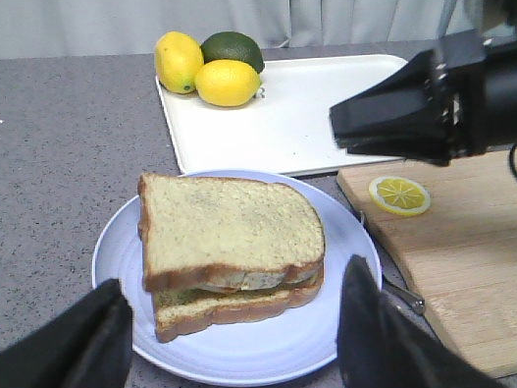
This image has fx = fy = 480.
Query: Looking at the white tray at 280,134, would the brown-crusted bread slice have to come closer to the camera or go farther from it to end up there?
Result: farther
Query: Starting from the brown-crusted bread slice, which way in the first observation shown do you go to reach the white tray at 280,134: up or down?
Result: up
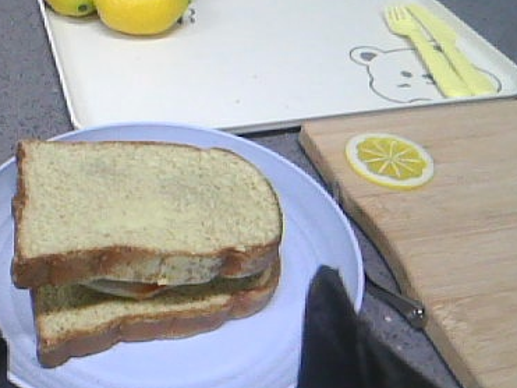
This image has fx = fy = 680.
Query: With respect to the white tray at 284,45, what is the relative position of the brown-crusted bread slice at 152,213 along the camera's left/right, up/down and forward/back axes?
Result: left: 11.2 cm / down: 14.3 cm / back: 25.8 cm
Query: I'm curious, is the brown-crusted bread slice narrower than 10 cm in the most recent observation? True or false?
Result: false
